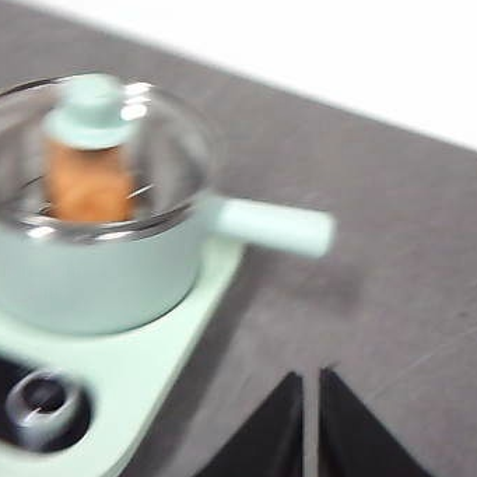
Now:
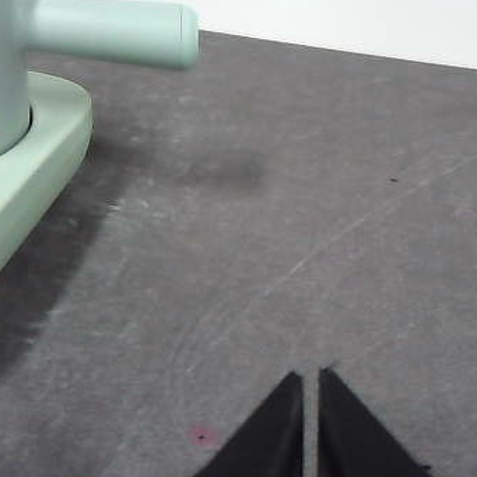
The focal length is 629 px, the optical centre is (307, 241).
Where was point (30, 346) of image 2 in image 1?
[181, 442]
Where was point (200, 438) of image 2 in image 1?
out of view
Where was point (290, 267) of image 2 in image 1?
[363, 398]
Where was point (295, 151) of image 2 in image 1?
[388, 271]
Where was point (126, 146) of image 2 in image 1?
[258, 248]
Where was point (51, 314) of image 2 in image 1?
[196, 415]
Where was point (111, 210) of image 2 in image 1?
[242, 322]
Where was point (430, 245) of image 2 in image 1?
[475, 392]
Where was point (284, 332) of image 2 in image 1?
hidden
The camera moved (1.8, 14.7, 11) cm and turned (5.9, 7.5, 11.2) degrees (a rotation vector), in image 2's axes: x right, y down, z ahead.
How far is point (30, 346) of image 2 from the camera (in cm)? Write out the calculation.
In image 1: (181, 442)
Lens distortion: small
With the camera's turn undone = (181, 442) rotated by (-5.9, -7.5, -11.2) degrees = (138, 555)
Disparity in y = 555 - 346 = 209 px
Pixels from centre = 555 - 241 = 314 px
Depth = (focal length * move down - pixels from centre * move ahead) / disparity = (629 * 14.7 - 314 * 11) / 209 = (9246.3 - 3454) / 209 = 5792.3 / 209 = 27.7 cm
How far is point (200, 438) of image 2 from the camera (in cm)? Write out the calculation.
In image 1: out of view, so can't triangulate
Depth by eye ≈ 25.2 cm
